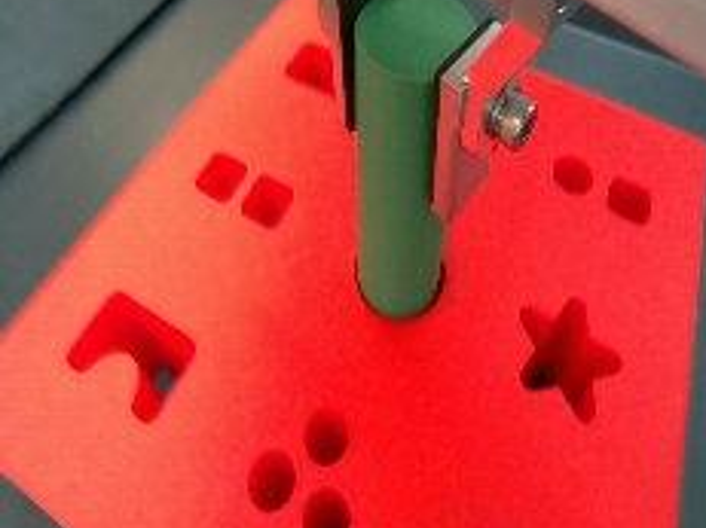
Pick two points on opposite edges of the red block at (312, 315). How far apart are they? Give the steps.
True span: about 24.2 cm
Opposite edges: (42, 292), (688, 348)
Span in the image = sqrt((688 - 42)^2 + (348 - 292)^2) = 648 px
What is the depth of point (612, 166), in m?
0.213
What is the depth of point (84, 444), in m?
0.154
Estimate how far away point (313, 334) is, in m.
0.173
